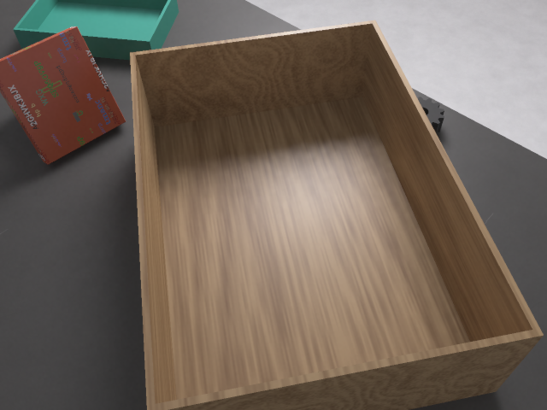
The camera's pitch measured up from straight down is 38°.
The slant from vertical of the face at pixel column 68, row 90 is 28°.
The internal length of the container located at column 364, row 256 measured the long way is 34.8 centimeters.
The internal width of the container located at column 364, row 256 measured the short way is 24.3 centimeters.
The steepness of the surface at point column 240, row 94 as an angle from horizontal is 90°.
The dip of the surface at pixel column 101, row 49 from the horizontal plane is 90°.
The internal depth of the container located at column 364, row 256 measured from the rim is 9.8 centimeters.
